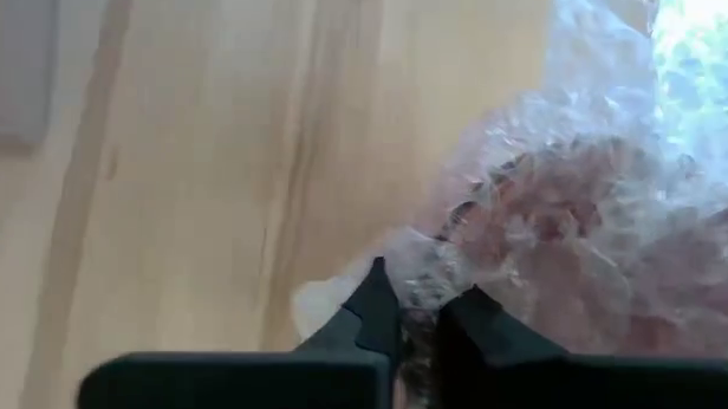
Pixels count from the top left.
### Estimate how far the bubble wrap near [426, 273] lies from point [306, 82] in the physical scene. A rough figure will do. Say it as you would aloud.
sixteen centimetres

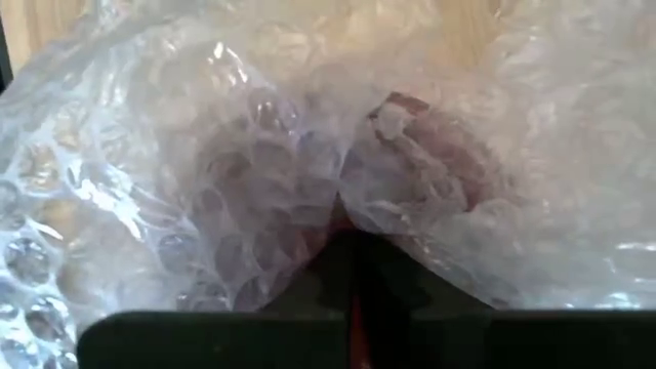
### Estimate how far point [326, 273] lies from point [428, 289] in the physical scene. A rough figure will do. Say it as you would aloud.
two centimetres

